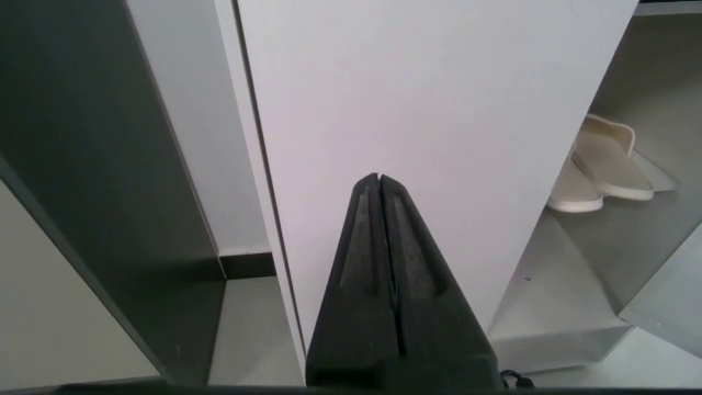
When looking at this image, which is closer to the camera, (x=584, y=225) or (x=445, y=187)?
(x=445, y=187)

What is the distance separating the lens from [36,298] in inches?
12.98

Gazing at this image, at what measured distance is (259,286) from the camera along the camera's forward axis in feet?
2.297

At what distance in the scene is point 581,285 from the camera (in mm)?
535

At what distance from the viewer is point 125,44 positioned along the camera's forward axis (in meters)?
0.400

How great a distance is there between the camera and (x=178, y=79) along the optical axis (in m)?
0.467

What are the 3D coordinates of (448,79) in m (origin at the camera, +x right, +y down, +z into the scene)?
(0.064, -0.079, 0.228)

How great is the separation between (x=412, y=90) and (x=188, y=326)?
1.532 feet

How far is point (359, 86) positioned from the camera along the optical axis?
0.740ft

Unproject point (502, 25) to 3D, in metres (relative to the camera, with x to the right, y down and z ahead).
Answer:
(0.091, -0.105, 0.210)

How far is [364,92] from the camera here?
0.750 ft

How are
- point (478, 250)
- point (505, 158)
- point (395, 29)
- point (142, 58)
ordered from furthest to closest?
point (142, 58) > point (478, 250) > point (505, 158) > point (395, 29)

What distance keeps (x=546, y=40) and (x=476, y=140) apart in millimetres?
75

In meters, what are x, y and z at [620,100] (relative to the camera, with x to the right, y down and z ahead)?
(0.367, -0.139, 0.478)

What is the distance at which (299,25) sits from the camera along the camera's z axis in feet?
0.656

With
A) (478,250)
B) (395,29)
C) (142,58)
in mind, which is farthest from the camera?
(142,58)

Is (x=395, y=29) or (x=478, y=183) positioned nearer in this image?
(x=395, y=29)

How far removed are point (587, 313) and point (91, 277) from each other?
1.991 feet

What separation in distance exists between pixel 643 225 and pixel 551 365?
0.260 m

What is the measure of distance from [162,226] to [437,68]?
0.396 m

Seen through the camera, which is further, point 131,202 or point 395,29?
point 131,202

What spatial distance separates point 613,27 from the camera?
0.217 meters

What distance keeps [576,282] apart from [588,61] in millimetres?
420
